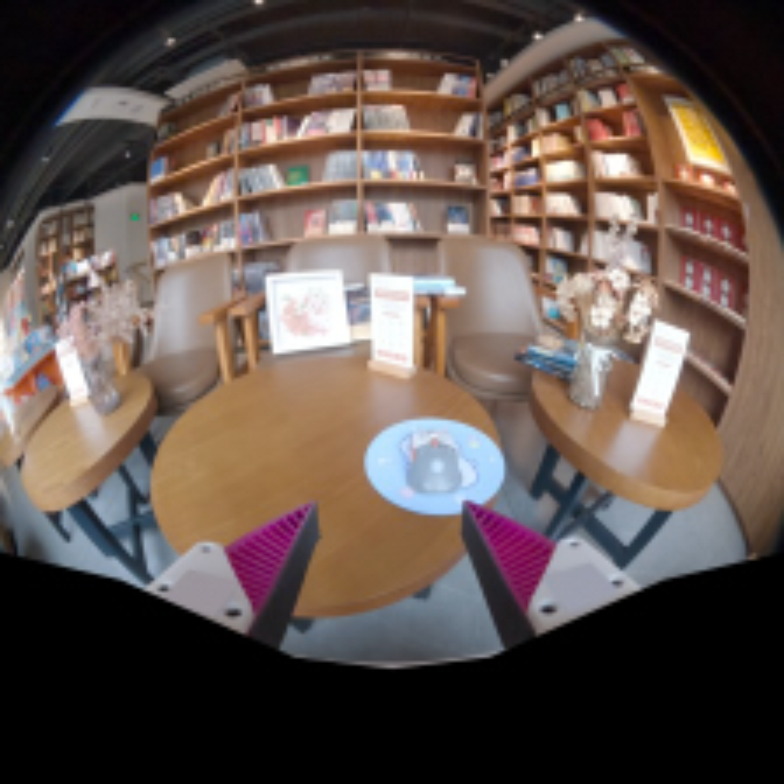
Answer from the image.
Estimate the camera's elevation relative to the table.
30.4 cm
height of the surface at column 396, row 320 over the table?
12.3 cm
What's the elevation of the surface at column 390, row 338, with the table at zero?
7.9 cm
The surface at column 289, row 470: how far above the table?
0.0 cm
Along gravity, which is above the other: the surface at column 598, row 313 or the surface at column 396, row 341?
The surface at column 598, row 313
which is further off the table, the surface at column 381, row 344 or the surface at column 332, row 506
The surface at column 381, row 344
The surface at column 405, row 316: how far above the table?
13.3 cm
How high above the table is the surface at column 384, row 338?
7.5 cm
